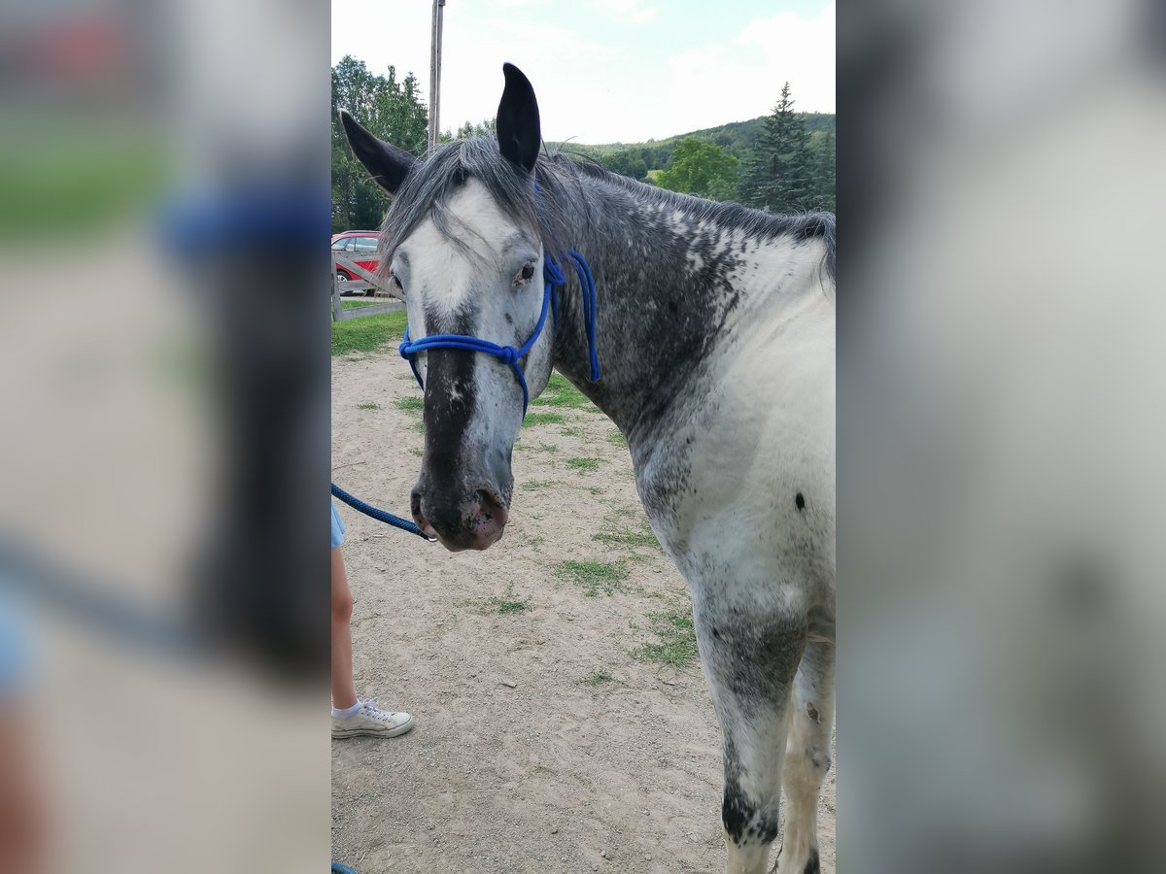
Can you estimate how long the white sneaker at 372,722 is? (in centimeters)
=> 24.0 centimeters
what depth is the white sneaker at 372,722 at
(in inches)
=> 107.9 inches
